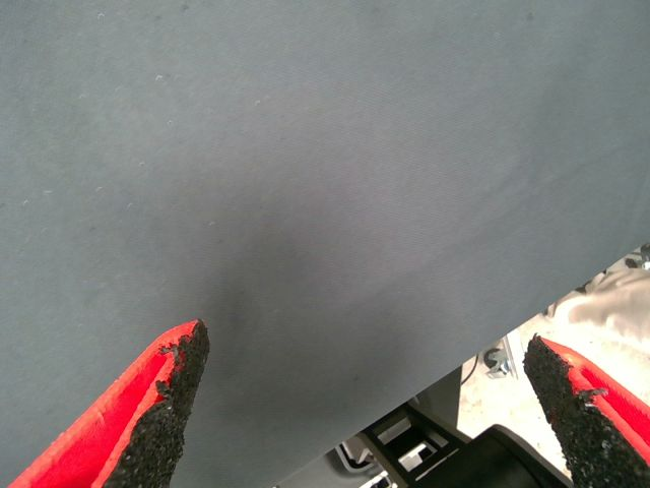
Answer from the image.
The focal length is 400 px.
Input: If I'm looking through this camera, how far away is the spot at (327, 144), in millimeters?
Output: 177 mm
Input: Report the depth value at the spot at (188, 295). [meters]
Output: 0.165 m
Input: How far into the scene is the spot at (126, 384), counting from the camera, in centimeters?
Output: 7.3 cm
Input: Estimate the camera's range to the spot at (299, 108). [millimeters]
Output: 170 mm
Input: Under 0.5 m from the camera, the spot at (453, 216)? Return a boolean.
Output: true
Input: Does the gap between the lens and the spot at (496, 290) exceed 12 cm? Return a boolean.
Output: true
